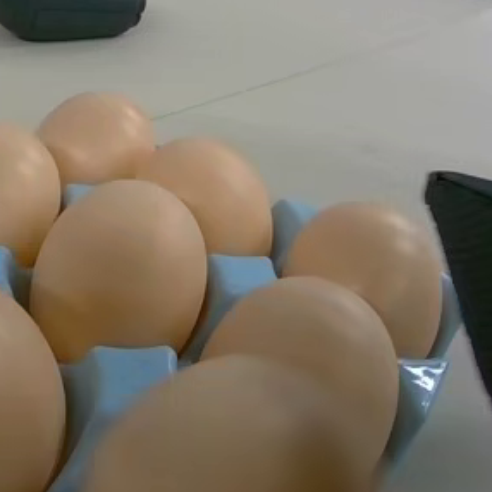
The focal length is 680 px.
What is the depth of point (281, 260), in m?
0.18
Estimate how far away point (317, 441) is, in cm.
10.6
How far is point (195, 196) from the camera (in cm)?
18.4
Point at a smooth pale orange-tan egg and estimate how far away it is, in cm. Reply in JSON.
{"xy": [121, 270], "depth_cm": 15.1}
